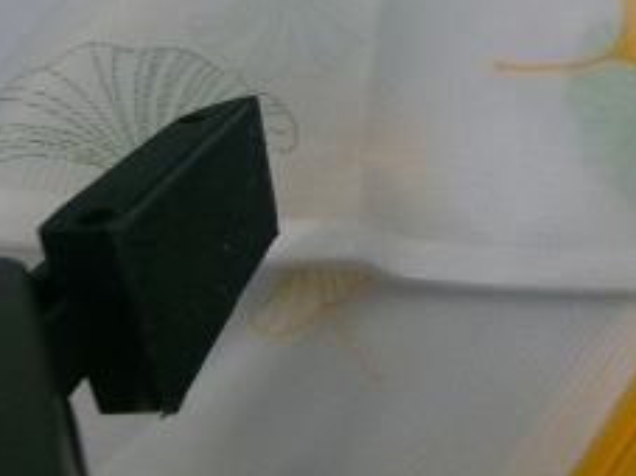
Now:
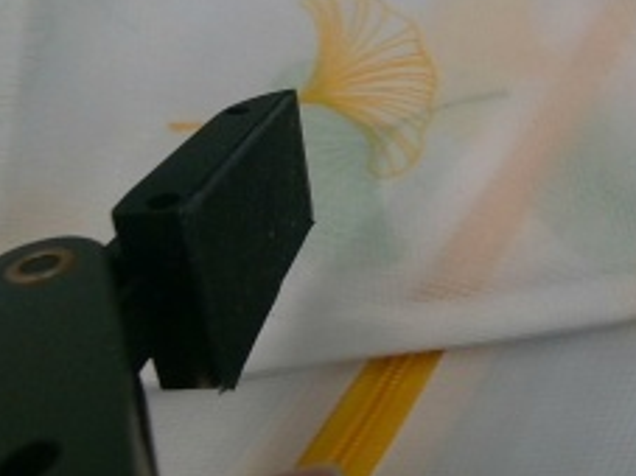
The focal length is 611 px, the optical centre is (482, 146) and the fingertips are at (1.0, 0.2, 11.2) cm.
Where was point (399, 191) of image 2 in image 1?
out of view
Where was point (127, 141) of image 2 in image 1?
[460, 73]
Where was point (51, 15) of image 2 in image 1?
out of view
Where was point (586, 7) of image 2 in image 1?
out of view
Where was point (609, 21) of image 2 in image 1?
out of view
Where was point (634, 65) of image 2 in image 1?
out of view
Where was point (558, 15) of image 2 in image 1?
out of view
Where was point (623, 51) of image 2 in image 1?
out of view
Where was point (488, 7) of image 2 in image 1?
out of view
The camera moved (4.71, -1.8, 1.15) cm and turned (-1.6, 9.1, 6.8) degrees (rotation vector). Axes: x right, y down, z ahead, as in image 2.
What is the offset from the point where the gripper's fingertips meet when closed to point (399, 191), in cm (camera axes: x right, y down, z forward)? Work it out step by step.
Match in image 1: out of view, so can't triangulate
Depth by eye ≈ 13.2 cm
Right of the camera = (x - centre x) × depth / focal length = (399 - 482) × 13.2 / 611 = -1.8 cm
Down from the camera = (y - centre y) × depth / focal length = (191 - 146) × 13.2 / 611 = 1.0 cm
Offset = (right, down, depth) - fingertips = (-1.8, 1.0, 13.2) - (1.0, 0.2, 11.2) = (-2.8, 0.8, 2.0) cm
Is that point where the fingertips would close? no
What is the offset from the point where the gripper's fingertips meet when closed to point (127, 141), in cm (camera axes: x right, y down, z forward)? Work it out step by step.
Match in image 1: (460, 73)
Lens distortion: small
Corrected for the turn = (460, 73) rotated by (1.6, -9.1, -6.8) degrees = (352, 63)
Disparity in x = 352 - 127 = 225 px
Pixels from centre = 352 - 482 = -130 px
Depth = (focal length × move right - pixels from centre × move ahead) / disparity = (611 × 4.71 - (-130) × 1.15) / 225 = (2877.81 - (-149.5)) / 225 = 3027.31 / 225 = 13.5 cm
Right of the camera = (x - centre x) × depth / focal length = (127 - 482) × 13.5 / 611 = -7.8 cm
Down from the camera = (y - centre y) × depth / focal length = (141 - 146) × 13.5 / 611 = -0.1 cm
Offset = (right, down, depth) - fingertips = (-7.8, -0.1, 13.5) - (1.0, 0.2, 11.2) = (-8.8, -0.3, 2.3) cm
Is that point where the fingertips would close? no
